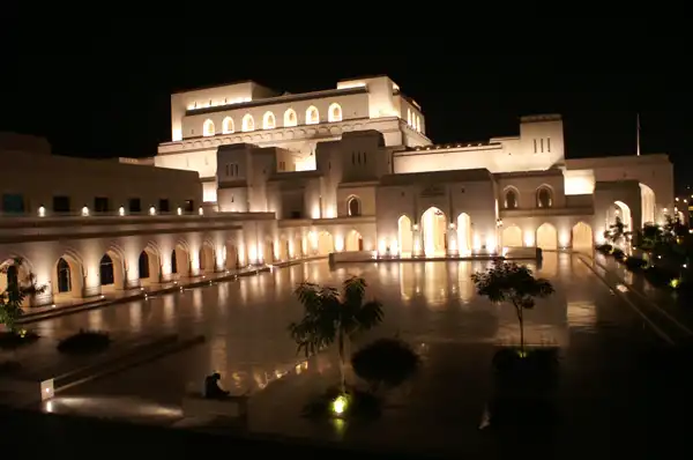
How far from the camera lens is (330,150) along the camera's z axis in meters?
40.5

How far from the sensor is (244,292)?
2275 cm

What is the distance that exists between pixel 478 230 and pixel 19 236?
23.9 m

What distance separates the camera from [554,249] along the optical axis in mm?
39281

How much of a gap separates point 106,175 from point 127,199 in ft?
5.36

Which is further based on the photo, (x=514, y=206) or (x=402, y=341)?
(x=514, y=206)

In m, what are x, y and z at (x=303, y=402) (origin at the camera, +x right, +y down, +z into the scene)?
(-0.64, 2.56, 8.88)

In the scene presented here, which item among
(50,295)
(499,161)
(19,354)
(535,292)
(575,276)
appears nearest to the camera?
(535,292)

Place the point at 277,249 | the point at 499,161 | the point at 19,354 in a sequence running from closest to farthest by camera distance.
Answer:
the point at 19,354 → the point at 277,249 → the point at 499,161

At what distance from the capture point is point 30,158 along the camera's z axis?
952 inches

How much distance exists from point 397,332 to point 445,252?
78.5ft

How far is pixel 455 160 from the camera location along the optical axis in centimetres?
4253

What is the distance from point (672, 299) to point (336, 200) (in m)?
26.2

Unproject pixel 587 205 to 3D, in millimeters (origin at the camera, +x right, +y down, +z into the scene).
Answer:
(15071, -1554, 37500)

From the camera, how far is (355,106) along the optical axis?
148ft

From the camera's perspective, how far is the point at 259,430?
781cm

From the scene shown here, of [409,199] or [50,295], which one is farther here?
[409,199]

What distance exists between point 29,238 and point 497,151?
31.2 m

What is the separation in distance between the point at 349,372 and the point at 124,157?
46.8 meters

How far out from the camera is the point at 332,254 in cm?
3425

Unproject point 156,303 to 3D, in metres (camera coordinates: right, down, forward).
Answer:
(-6.50, 2.51, 20.50)

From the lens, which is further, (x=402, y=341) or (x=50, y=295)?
(x=50, y=295)

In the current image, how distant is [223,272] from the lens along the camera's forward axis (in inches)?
1152
